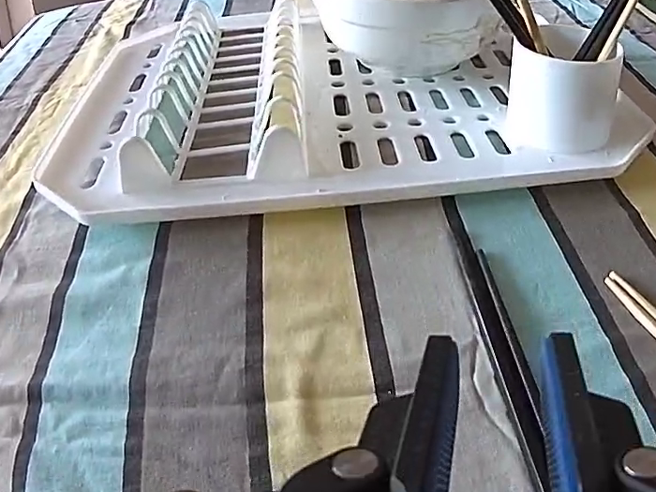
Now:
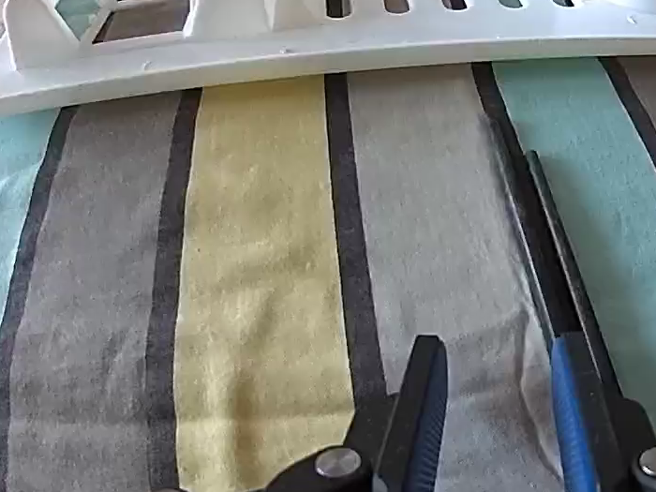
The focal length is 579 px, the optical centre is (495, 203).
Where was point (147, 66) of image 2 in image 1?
[225, 197]
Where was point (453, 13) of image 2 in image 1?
[428, 164]
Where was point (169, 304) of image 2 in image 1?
[257, 339]
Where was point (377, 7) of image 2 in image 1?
[377, 161]
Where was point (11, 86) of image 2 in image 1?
[122, 204]
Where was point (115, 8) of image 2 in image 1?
[190, 155]
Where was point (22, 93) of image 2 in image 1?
[132, 209]
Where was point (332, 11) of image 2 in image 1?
[346, 164]
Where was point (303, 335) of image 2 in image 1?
[343, 353]
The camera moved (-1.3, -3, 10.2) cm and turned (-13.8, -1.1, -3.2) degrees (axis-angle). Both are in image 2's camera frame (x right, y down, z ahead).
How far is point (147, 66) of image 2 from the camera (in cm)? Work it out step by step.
Match in image 1: (225, 197)
Lens distortion: too large to triangulate
Estimated depth ≈ 16.5 cm
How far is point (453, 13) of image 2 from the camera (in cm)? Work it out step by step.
Match in image 1: (428, 164)
Lens distortion: too large to triangulate
Estimated depth ≈ 21.1 cm
